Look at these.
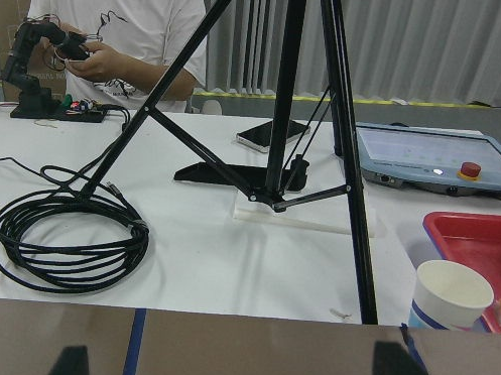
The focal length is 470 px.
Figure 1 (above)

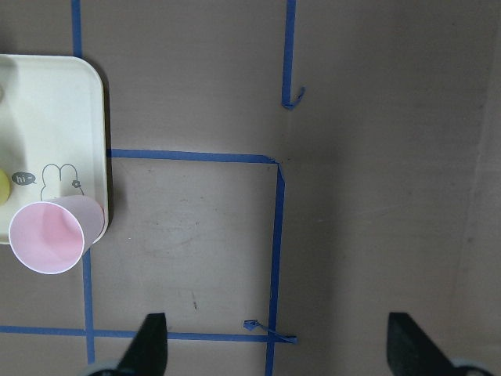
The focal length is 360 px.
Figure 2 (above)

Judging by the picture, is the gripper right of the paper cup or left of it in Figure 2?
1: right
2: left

1

